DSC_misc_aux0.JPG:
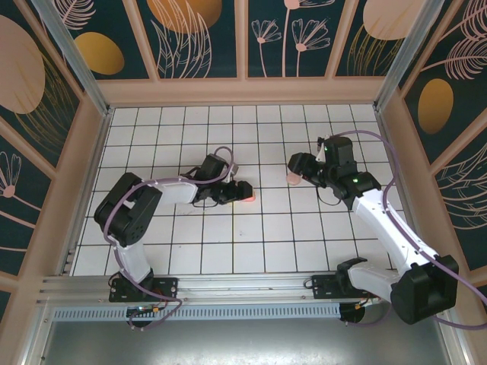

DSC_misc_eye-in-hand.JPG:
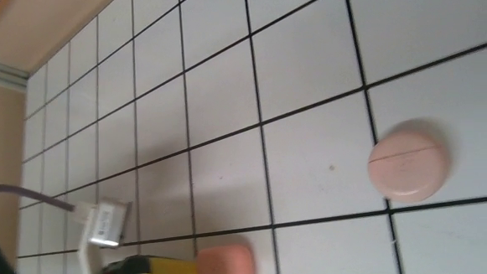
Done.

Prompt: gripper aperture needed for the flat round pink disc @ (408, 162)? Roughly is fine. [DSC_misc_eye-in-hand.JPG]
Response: Approximately 5 cm.

